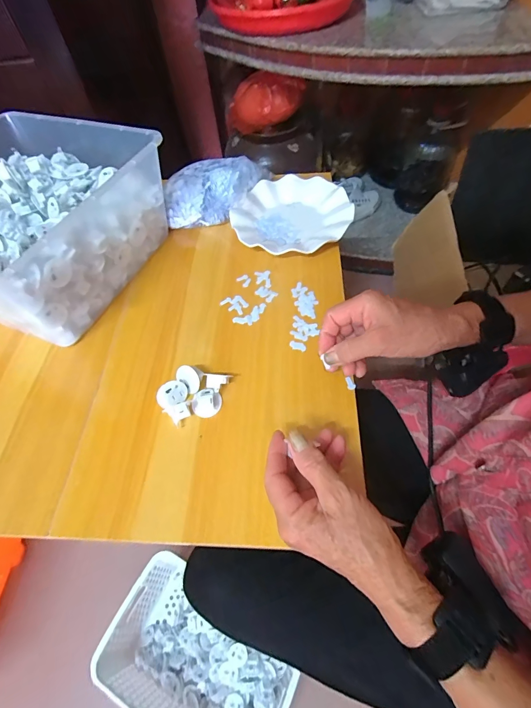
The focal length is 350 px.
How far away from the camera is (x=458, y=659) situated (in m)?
0.218

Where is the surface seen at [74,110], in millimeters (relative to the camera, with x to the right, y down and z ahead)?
(-549, -700, 1014)

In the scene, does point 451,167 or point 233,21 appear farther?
point 451,167

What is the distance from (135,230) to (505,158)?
64.4 cm

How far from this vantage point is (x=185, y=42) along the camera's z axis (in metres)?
0.975

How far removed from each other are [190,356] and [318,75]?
0.761 meters

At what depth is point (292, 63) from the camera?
788 millimetres

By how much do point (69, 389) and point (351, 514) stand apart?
1.189 ft

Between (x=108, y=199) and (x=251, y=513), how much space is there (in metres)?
0.413

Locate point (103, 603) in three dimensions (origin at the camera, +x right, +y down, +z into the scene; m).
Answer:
(-0.380, 0.587, 0.827)

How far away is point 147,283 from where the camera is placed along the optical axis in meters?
0.513

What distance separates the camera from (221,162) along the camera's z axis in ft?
1.902

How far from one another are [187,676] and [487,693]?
0.613 metres

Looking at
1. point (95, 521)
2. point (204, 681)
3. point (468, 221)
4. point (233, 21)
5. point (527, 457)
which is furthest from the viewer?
point (233, 21)

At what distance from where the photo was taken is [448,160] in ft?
3.411

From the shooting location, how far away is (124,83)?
3.306 feet

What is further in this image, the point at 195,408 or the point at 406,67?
the point at 406,67

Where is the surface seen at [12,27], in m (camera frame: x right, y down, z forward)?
(-0.407, -0.526, 0.568)

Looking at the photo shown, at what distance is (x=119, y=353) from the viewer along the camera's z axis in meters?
0.438

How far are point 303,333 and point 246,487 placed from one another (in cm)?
19.4

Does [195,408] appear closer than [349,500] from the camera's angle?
No

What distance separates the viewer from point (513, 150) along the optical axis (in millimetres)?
614

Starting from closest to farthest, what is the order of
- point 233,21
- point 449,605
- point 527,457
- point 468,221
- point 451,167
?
1. point 449,605
2. point 527,457
3. point 468,221
4. point 233,21
5. point 451,167
